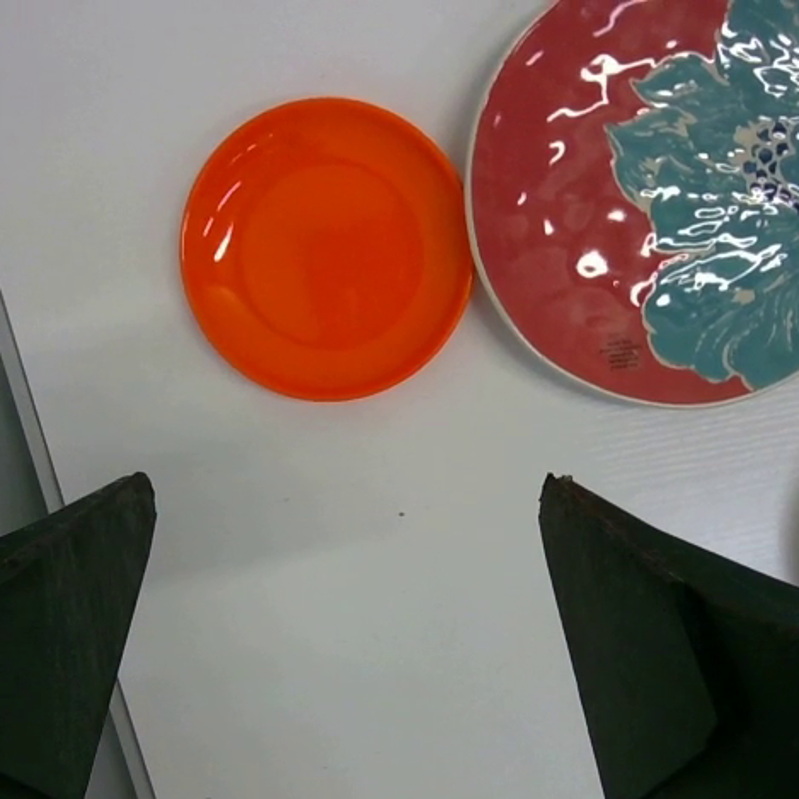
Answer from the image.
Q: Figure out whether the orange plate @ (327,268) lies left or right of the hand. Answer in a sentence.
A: To center on the orange plate @ (327,268), the arm must translate left.
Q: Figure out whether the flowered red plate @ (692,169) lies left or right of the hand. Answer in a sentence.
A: To center on the flowered red plate @ (692,169), the arm must translate right.
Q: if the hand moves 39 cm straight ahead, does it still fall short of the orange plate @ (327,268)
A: No
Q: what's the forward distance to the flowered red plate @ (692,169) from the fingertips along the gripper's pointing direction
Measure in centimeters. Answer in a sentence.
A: Moving straight along its axis, the tool tip reaches the level of the flowered red plate @ (692,169) after 22.1 cm.
